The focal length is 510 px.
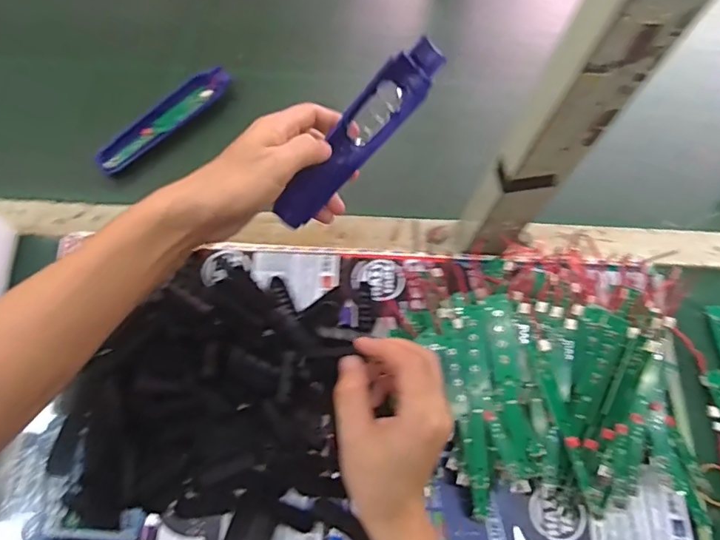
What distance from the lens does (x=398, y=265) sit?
49.0cm

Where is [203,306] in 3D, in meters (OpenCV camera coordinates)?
(-0.135, 0.031, 0.428)

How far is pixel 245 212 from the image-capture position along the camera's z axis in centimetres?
35.0

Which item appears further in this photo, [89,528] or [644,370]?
[644,370]

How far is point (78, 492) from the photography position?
0.392 metres

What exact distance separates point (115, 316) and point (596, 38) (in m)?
0.325

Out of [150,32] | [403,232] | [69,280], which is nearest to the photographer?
[69,280]

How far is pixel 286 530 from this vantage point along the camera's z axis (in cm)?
39.5

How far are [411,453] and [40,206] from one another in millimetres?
440

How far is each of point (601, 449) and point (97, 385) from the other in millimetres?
415

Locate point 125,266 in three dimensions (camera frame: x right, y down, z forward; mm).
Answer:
(-150, -2, 317)

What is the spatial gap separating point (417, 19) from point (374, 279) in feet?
1.486

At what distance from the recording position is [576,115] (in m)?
0.325

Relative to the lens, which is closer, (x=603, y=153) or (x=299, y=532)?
(x=299, y=532)

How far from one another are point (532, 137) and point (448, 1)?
0.476m

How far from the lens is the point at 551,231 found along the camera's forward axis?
530 millimetres

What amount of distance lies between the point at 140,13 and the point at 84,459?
68.9 cm

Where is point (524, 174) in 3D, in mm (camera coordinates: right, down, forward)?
(117, -68, 380)

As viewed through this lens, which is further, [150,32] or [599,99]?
[150,32]

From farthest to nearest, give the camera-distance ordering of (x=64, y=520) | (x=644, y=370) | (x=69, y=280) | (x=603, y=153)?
(x=603, y=153) → (x=644, y=370) → (x=64, y=520) → (x=69, y=280)

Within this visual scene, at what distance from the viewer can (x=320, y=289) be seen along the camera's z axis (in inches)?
18.74

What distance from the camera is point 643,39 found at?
0.893ft

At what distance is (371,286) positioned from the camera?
480mm
